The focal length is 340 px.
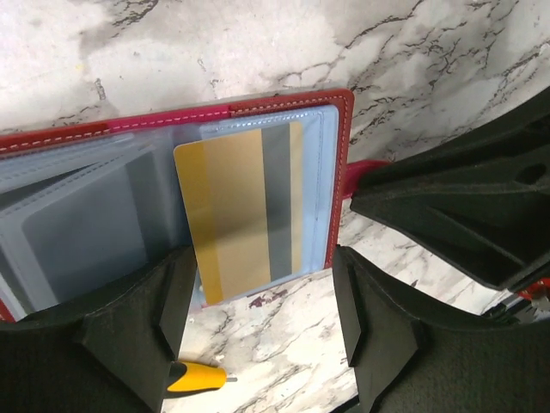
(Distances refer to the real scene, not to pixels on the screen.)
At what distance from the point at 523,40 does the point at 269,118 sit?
170 mm

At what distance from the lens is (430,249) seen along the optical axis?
0.552 feet

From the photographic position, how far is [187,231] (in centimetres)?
14.6

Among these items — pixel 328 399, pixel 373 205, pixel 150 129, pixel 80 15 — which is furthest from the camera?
pixel 328 399

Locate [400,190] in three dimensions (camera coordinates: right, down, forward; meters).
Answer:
(0.057, -0.009, 0.155)

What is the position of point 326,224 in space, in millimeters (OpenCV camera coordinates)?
(26, 8, 179)

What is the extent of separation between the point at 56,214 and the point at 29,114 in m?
0.032

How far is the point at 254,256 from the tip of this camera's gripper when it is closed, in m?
0.019

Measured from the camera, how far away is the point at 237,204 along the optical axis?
0.482 ft

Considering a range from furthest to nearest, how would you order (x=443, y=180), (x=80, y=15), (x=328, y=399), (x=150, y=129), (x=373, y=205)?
(x=328, y=399) → (x=373, y=205) → (x=443, y=180) → (x=150, y=129) → (x=80, y=15)

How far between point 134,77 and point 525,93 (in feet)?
0.793

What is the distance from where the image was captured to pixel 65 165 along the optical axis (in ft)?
0.354

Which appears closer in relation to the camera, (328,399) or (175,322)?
(175,322)

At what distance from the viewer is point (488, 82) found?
0.199 meters

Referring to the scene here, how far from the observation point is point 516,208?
136 millimetres

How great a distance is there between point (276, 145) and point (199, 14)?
5.5 centimetres

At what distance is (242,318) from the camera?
202 millimetres

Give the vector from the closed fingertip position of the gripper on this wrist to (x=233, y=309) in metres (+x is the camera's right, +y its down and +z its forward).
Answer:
(-0.019, 0.038, 0.045)

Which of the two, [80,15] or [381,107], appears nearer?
[80,15]

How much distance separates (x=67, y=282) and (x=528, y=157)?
0.176 meters

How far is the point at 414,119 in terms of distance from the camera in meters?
0.185

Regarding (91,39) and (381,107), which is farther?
(381,107)

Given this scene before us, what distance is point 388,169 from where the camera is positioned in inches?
6.72

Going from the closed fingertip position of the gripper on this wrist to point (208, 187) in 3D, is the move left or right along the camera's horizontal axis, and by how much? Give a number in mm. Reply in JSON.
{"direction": "left", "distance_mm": 21}

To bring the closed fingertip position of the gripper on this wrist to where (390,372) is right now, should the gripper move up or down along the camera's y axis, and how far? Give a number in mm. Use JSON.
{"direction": "down", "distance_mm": 17}

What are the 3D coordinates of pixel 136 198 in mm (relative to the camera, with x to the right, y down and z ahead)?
(-53, -5, 126)

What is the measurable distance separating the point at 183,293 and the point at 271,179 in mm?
60
